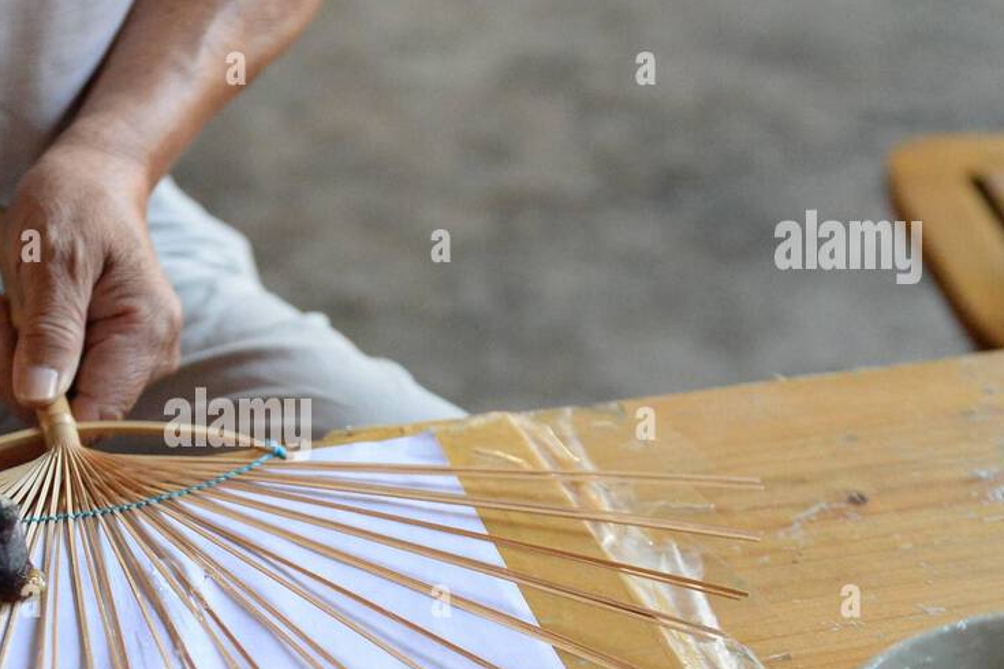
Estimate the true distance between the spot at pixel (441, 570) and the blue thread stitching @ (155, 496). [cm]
11.8
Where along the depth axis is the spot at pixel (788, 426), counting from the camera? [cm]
92.1
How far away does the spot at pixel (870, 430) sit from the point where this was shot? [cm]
91.9
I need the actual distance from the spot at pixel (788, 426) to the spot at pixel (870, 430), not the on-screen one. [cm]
3.2
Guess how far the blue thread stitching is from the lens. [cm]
89.3
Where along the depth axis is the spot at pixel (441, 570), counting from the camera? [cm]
85.2
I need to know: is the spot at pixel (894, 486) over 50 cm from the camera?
Yes.
